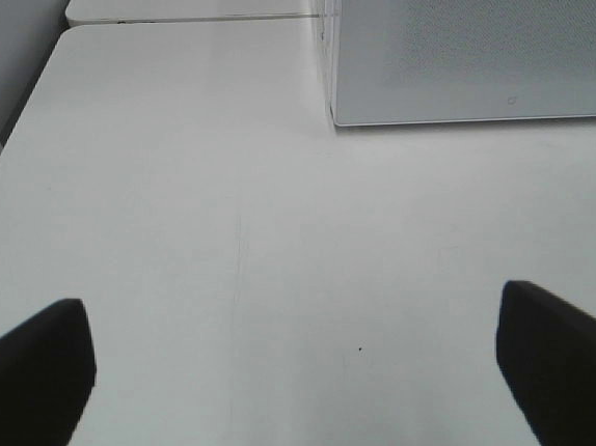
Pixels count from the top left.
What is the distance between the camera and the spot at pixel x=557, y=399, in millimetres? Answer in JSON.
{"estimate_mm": 101}
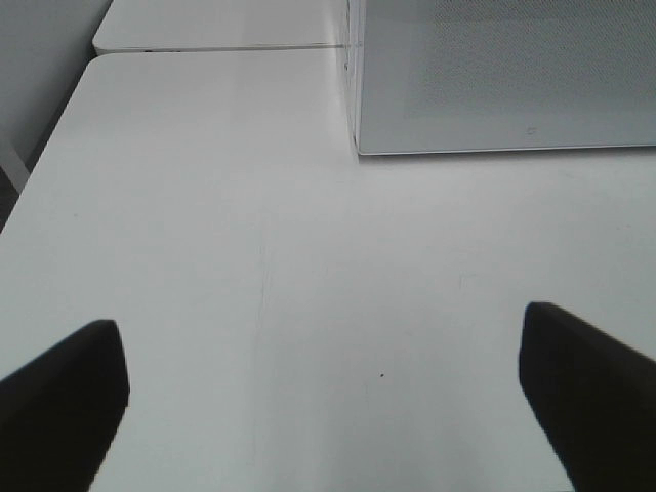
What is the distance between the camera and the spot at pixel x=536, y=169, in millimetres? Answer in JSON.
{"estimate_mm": 528}
